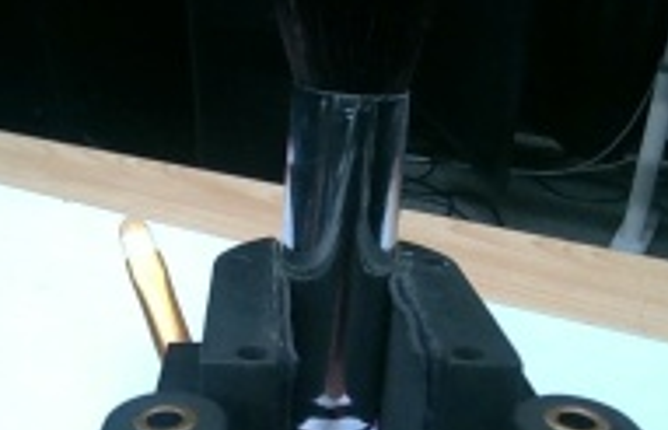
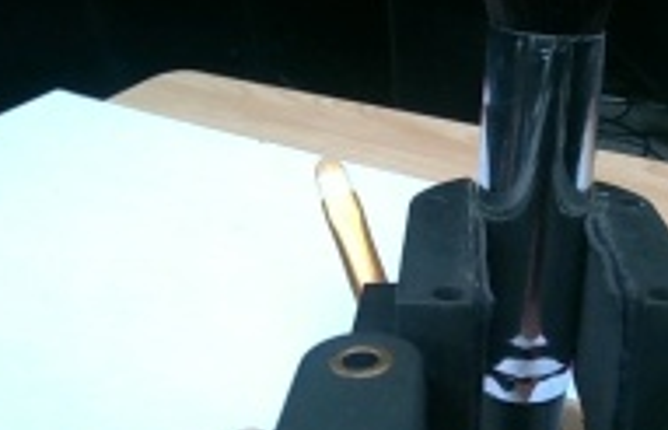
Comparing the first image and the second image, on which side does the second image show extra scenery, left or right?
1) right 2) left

2)

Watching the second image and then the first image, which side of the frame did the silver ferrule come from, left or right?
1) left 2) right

2)

